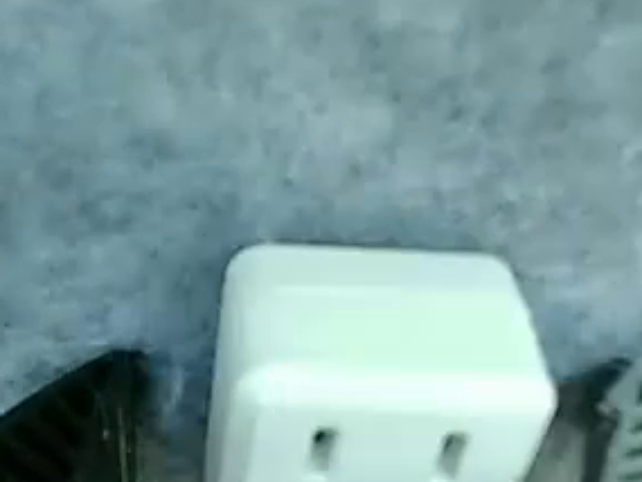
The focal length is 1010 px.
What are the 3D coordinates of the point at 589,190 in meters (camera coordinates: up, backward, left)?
(0.005, -0.105, -0.026)

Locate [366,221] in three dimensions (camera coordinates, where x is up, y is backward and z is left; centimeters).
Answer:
(0.2, -10.4, -0.4)

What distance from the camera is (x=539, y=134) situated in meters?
0.100

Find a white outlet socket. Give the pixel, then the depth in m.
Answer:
(377, 449), 0.096 m

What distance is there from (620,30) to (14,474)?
0.232ft

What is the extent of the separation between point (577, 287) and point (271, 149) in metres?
0.037

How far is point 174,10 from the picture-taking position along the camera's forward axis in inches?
3.44

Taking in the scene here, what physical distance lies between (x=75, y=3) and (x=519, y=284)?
2.15 inches

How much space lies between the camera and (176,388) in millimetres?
114

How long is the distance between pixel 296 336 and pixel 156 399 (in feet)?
0.095

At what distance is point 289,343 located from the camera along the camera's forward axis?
0.302 ft

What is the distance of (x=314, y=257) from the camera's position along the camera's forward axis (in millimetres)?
101

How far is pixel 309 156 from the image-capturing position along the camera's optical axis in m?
0.098

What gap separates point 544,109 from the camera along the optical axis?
98 mm

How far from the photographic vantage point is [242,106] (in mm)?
94
